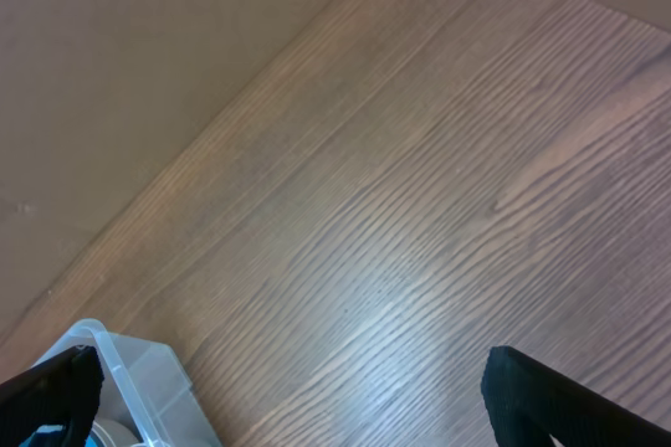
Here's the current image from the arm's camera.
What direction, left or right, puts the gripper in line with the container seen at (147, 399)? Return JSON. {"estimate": "left"}
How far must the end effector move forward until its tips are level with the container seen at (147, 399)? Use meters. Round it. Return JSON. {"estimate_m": 0.21}
